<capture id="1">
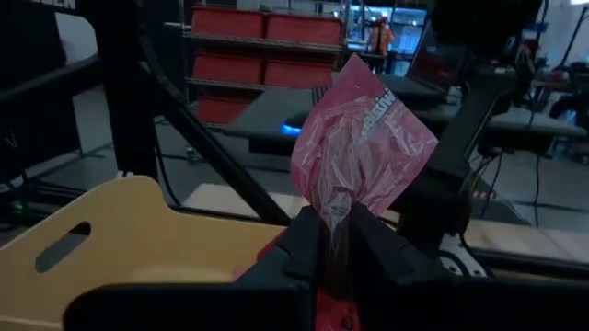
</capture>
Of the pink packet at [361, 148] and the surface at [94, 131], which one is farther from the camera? surface at [94, 131]
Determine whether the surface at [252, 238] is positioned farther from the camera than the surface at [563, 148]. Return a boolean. false
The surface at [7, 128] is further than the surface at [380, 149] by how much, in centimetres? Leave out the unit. 31.3
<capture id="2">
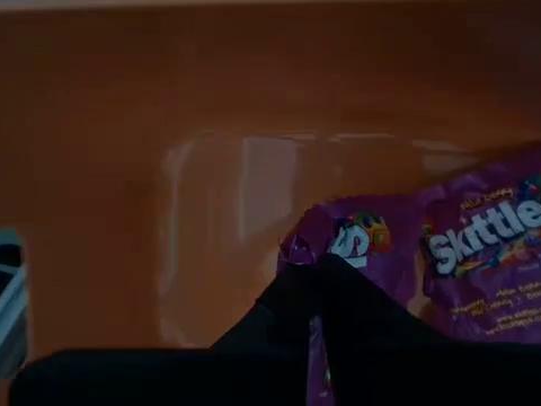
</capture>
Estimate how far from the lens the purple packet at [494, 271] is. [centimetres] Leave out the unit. 14.5
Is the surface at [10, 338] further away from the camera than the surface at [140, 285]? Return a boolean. false
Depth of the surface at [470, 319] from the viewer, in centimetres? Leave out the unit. 14.6
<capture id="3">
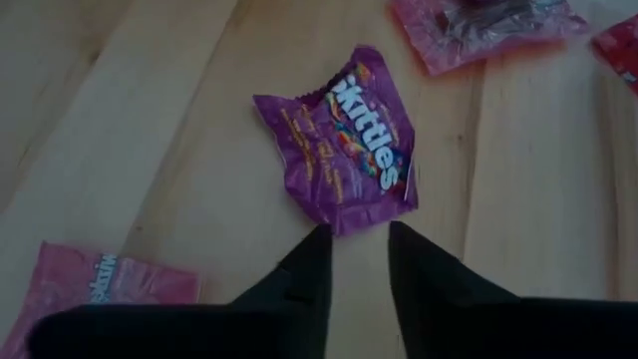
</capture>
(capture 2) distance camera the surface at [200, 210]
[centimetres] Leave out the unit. 19.9
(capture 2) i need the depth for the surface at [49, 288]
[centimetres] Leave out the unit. 15.0
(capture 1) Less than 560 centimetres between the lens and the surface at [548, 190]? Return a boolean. true
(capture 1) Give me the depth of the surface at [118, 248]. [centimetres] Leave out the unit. 31.6
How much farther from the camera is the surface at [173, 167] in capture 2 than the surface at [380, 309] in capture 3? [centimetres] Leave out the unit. 6.3
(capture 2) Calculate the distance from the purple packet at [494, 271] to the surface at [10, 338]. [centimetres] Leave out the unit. 18.9
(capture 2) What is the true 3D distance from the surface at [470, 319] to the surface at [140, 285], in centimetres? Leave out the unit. 16.2
